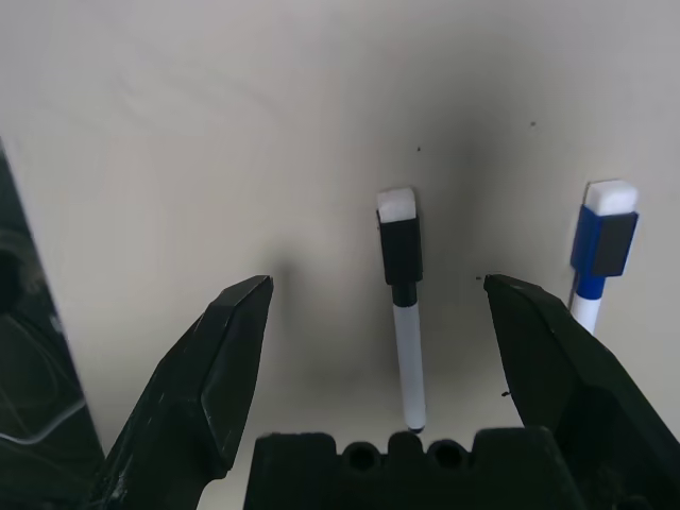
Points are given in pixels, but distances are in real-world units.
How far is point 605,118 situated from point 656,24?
2.5 centimetres

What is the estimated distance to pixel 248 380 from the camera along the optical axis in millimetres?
101

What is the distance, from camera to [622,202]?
0.13m

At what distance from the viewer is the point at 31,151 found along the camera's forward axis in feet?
0.41

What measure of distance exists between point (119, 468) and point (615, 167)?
150mm

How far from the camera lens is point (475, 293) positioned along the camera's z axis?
0.498 ft

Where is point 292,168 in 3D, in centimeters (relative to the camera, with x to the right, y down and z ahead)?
(-1.3, -2.6, 12.7)

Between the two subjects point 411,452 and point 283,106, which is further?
point 283,106

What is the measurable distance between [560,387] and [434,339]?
81mm

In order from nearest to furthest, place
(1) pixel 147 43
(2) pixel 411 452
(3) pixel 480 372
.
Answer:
1. (2) pixel 411 452
2. (1) pixel 147 43
3. (3) pixel 480 372

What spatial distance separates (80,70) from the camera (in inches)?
4.41

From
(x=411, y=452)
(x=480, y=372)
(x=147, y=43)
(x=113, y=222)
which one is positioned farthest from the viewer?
(x=480, y=372)

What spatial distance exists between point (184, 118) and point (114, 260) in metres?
0.06

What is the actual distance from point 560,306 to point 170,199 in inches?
4.45

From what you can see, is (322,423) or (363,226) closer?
(363,226)

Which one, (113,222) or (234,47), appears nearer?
(234,47)

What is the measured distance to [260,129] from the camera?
0.12 meters

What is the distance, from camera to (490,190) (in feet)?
0.43

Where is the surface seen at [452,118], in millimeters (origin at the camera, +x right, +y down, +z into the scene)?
(34, -39, 121)

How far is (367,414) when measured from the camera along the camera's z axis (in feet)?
0.60

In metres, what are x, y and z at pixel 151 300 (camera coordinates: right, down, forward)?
(-0.066, 0.017, 0.150)

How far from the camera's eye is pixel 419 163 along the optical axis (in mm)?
128

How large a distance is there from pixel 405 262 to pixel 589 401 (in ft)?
0.24
